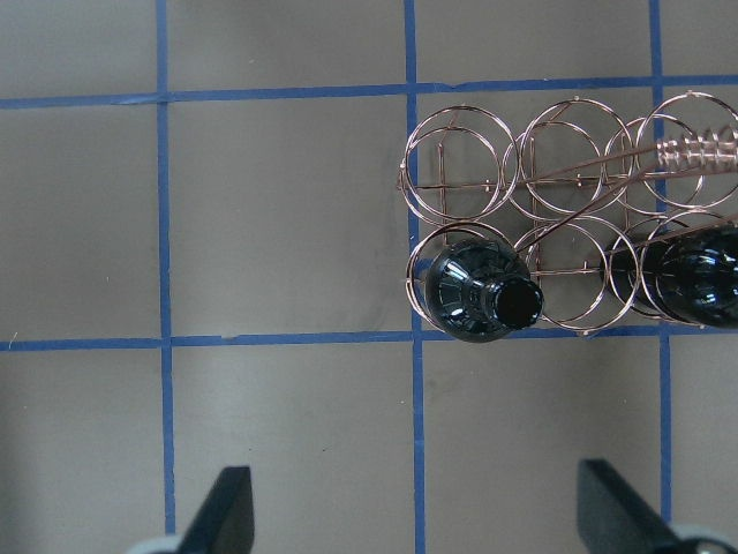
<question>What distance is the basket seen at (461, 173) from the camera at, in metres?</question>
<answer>0.513</answer>
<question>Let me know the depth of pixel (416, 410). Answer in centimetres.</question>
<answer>51.6</answer>
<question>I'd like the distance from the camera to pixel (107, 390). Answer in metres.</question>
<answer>0.522</answer>
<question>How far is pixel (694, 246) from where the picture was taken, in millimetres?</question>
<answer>361</answer>
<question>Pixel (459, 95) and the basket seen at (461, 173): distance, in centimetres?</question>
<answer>7.5</answer>
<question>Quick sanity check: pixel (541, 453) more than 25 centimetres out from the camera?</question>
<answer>Yes</answer>
